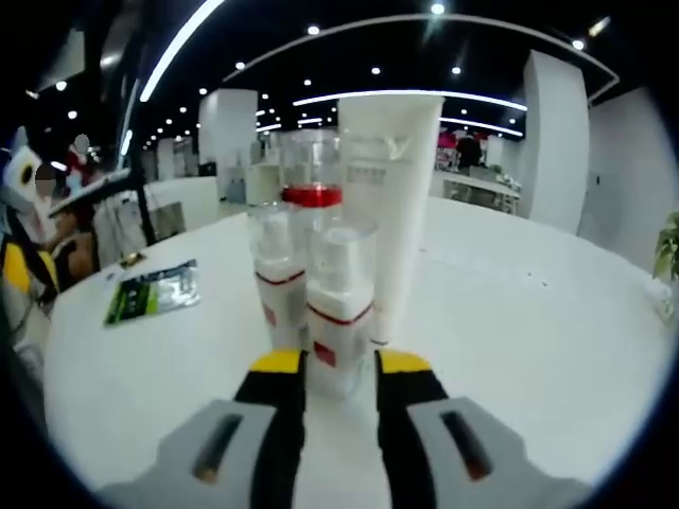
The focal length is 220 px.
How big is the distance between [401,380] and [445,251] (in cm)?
32.3

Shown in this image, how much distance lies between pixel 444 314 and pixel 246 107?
15.736ft

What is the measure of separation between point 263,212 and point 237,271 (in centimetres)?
19.7

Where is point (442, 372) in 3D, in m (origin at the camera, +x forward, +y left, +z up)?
(0.147, -0.082, -0.098)

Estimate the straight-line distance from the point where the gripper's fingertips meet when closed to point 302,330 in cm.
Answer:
4.3

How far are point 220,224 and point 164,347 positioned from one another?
1.286 ft

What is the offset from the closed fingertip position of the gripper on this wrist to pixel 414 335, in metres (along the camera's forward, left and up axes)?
(0.061, -0.057, -0.023)

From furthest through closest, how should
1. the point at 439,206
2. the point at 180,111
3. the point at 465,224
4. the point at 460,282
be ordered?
the point at 180,111
the point at 439,206
the point at 465,224
the point at 460,282

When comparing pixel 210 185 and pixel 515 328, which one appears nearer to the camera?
pixel 515 328

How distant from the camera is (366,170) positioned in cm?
11.0

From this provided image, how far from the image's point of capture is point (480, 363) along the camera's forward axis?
149 mm

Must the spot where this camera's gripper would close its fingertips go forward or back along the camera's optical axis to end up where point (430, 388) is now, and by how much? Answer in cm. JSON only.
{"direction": "back", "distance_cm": 5.9}

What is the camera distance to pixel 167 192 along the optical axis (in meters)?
1.350

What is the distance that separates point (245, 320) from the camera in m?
0.203

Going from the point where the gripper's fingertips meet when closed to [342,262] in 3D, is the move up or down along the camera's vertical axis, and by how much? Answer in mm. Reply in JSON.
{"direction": "up", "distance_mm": 51}

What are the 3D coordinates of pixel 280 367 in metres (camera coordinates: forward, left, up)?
(0.086, 0.027, -0.051)

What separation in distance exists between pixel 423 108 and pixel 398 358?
11.9 centimetres

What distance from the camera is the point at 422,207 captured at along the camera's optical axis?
0.110m

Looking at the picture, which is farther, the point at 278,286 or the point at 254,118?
the point at 254,118

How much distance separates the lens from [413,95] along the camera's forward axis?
0.276ft

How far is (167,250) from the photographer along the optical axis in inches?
13.66

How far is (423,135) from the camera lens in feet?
0.297

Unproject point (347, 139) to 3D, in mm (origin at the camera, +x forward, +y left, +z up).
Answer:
(111, -4, 62)

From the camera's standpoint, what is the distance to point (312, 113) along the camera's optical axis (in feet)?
15.169

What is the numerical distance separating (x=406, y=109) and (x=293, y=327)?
0.146m

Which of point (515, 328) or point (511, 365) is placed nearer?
point (511, 365)

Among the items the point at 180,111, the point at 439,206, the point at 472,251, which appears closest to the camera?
the point at 472,251
